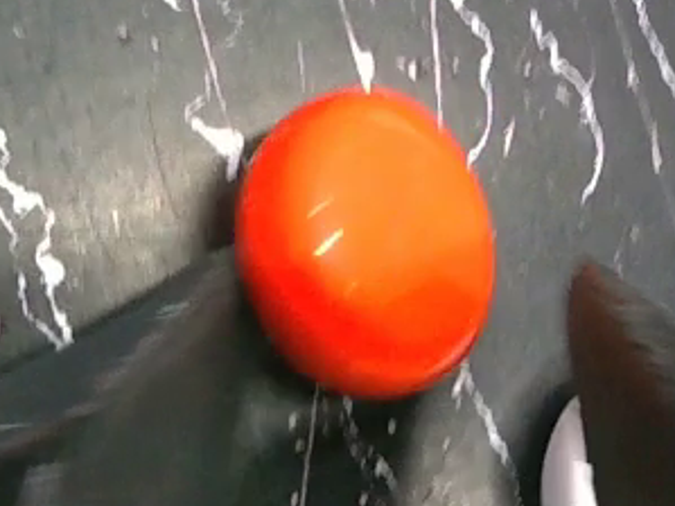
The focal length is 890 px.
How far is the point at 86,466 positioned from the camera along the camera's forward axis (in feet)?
0.265

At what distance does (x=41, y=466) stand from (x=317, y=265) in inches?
2.35

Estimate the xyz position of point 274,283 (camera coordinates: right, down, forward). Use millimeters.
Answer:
(-9, 4, 128)

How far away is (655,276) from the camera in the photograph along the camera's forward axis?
185 mm

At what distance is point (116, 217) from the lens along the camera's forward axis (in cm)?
15.0

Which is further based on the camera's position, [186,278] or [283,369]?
[283,369]

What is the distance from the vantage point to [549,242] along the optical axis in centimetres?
17.7

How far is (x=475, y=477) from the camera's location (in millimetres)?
168

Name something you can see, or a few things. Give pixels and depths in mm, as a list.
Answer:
- charging case (366, 242): 129 mm

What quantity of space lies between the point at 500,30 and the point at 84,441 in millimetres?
127

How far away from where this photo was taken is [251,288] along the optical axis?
0.132 m

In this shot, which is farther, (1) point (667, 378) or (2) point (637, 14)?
(2) point (637, 14)

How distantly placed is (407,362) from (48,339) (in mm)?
57

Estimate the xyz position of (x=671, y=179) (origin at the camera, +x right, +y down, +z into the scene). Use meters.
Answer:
(0.073, -0.016, 0.188)

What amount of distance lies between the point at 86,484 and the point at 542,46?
13.3 cm

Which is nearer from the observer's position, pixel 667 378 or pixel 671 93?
pixel 667 378

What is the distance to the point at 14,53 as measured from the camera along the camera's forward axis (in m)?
0.146

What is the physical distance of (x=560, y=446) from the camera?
0.532 feet
